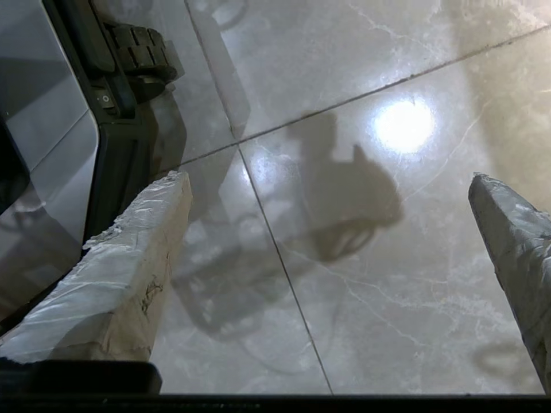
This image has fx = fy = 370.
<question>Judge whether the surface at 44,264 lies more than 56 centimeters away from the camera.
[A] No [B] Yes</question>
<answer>[A]</answer>
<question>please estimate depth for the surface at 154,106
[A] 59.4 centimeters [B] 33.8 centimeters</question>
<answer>[A]</answer>
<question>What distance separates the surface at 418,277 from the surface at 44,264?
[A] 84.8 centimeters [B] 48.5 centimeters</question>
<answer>[B]</answer>
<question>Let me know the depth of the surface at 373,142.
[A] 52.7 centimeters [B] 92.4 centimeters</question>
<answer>[A]</answer>
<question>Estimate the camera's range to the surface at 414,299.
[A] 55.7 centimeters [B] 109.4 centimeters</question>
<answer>[A]</answer>
